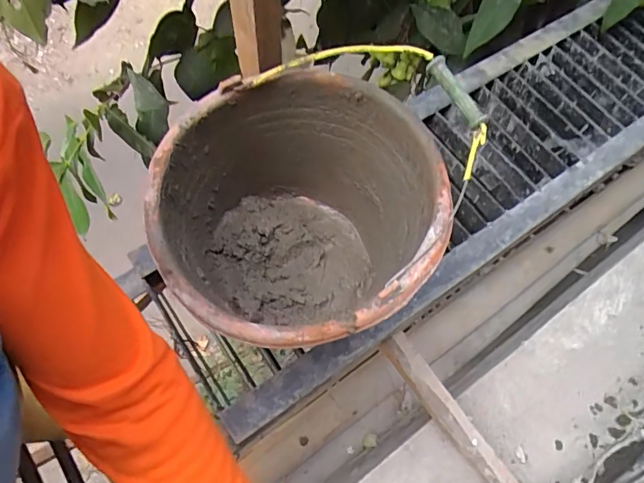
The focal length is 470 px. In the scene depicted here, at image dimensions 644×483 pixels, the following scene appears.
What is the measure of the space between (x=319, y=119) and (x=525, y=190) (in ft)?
1.207

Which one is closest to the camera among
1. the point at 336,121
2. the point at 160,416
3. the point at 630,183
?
the point at 160,416

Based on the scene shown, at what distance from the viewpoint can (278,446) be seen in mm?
783

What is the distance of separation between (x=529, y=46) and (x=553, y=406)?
0.584 metres

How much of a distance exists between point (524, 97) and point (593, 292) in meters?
0.339

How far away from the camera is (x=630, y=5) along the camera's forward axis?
83.6cm

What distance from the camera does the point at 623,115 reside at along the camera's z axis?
2.520 ft

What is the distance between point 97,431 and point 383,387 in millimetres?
598

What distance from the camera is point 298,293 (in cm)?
50.5

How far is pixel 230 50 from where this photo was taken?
41.74 inches

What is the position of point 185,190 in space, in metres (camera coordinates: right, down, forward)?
(-0.136, -0.051, 0.463)

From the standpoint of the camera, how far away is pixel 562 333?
72.7 centimetres

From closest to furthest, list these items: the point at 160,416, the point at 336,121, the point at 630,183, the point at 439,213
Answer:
the point at 160,416 < the point at 439,213 < the point at 336,121 < the point at 630,183

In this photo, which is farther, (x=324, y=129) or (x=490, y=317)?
(x=490, y=317)

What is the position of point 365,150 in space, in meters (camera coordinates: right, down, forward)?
(0.050, -0.104, 0.531)

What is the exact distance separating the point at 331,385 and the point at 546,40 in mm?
750

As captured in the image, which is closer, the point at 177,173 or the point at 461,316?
the point at 177,173

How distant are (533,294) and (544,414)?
329 mm

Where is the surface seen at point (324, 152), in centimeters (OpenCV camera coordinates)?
(0.3, -10.7, 55.8)

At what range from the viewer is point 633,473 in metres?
0.523

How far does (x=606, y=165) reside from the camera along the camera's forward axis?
2.317 feet

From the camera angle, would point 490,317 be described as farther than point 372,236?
Yes

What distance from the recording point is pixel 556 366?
711 mm
